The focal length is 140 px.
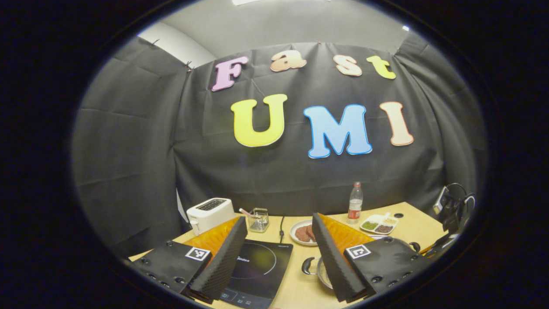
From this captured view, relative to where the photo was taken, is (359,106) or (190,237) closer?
(190,237)

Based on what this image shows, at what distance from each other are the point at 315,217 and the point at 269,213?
27.58 inches

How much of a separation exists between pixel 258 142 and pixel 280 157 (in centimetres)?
15.7

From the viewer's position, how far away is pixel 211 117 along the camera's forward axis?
83.1cm

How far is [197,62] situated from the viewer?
1.186 m

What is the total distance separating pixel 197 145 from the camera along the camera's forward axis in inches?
32.44

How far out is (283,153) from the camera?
0.727m

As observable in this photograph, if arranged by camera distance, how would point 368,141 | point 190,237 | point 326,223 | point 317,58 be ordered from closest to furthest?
point 326,223 → point 190,237 → point 368,141 → point 317,58

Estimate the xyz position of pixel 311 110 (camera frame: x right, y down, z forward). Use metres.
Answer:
(0.203, -0.273, 0.706)

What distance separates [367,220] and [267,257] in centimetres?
48.0

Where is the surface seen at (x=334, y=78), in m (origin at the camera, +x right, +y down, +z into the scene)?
(0.379, -0.545, 0.696)

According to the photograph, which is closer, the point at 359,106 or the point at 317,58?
the point at 359,106

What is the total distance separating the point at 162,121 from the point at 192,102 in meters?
0.285

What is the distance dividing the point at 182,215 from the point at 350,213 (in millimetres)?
1135

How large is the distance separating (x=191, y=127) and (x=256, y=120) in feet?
1.601

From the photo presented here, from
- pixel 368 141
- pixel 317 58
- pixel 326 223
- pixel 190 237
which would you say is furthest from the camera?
pixel 317 58

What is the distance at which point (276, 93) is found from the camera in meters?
0.768

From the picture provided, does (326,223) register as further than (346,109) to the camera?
No

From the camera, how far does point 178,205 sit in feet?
2.679

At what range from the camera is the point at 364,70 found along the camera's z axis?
2.149 ft

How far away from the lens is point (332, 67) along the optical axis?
704 millimetres

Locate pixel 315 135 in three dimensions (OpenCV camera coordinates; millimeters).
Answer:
(215, -114, 698)

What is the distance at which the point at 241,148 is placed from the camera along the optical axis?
2.535 feet
